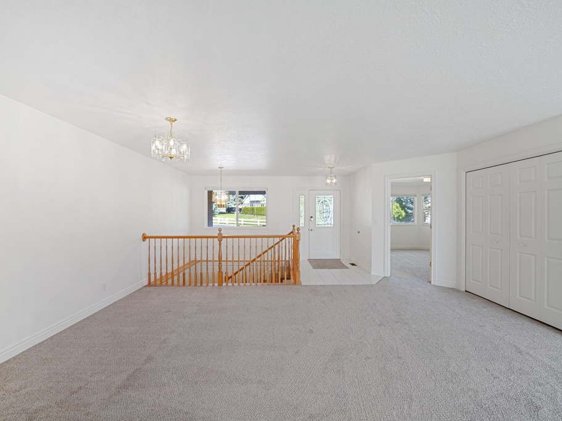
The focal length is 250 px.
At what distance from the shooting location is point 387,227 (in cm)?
515

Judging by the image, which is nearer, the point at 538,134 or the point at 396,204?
the point at 538,134

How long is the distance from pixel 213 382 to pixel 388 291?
10.9ft

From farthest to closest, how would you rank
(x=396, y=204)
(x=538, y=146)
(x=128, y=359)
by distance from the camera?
(x=396, y=204)
(x=538, y=146)
(x=128, y=359)

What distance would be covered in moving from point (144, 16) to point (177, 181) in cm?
531

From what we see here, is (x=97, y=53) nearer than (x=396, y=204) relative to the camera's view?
Yes

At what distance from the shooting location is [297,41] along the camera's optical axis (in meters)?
1.53

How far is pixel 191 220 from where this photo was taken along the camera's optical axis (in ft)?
24.1

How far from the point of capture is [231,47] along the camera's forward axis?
5.23ft

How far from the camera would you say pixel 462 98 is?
2279 millimetres

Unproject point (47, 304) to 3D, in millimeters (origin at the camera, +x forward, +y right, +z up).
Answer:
(2763, -2561, -1029)

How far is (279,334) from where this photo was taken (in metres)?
2.79

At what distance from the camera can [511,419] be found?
5.29 feet

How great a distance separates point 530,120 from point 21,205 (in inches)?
221

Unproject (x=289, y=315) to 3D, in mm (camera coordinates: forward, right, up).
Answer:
(3314, 112, -1411)

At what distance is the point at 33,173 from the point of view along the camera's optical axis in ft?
8.64

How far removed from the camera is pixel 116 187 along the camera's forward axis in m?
3.89

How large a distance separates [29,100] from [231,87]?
2.01m

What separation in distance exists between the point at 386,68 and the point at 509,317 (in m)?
3.52

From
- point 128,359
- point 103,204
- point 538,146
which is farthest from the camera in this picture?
point 103,204

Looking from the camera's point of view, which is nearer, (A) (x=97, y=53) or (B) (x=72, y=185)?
(A) (x=97, y=53)

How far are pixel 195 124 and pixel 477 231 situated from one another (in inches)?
177

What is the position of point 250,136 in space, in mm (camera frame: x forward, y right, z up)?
(3464, -419, 1036)
